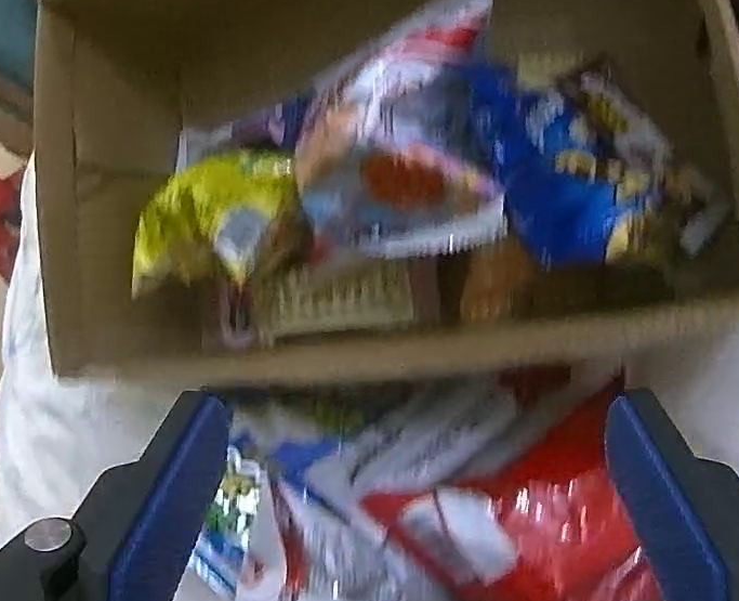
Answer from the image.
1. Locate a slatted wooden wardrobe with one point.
no slatted wooden wardrobe in view
